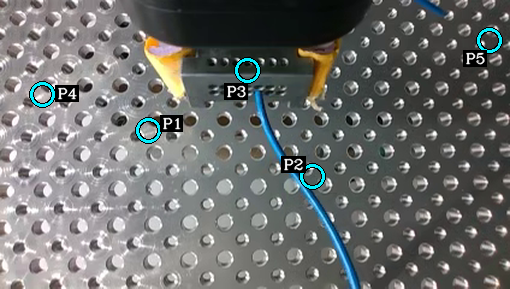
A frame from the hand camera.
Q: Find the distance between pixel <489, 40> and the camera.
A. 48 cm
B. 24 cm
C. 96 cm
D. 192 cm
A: B. 24 cm
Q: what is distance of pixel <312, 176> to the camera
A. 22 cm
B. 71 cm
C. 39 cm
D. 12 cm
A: A. 22 cm
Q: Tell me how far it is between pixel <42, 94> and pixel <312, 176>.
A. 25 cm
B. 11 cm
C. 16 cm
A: C. 16 cm
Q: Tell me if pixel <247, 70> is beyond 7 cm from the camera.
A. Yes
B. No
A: A. Yes
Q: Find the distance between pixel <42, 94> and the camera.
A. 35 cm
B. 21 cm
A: B. 21 cm
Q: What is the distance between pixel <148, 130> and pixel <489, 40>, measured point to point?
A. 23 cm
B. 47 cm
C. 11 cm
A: A. 23 cm
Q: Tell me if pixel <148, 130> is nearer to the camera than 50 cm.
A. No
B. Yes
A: B. Yes
